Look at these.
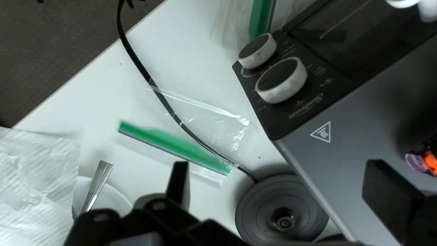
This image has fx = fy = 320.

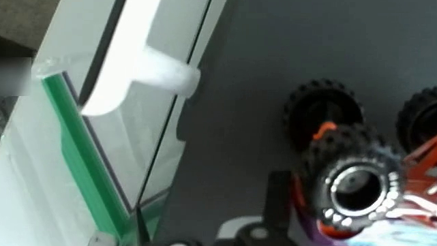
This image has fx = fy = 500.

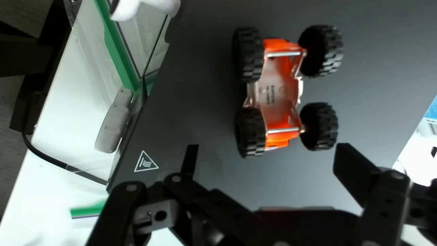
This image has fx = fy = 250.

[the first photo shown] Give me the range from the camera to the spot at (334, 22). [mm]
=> 316
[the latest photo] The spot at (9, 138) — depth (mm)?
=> 1102
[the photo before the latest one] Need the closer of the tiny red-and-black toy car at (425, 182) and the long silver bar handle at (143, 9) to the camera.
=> tiny red-and-black toy car
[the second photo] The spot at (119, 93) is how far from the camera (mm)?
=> 175
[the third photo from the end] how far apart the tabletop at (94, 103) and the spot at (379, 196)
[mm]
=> 381
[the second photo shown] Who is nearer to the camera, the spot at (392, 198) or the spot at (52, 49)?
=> spot at (392, 198)
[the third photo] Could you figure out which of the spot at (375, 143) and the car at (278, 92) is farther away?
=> spot at (375, 143)
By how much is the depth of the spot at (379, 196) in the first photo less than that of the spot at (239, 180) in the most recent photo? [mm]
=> 42
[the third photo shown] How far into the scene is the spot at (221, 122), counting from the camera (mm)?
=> 172
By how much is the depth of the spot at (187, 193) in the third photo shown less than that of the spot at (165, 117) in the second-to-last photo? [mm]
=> 267
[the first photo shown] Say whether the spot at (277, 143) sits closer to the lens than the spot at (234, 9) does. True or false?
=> True
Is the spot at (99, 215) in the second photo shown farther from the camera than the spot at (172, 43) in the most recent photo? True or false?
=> True
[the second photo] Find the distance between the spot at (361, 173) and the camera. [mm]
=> 133
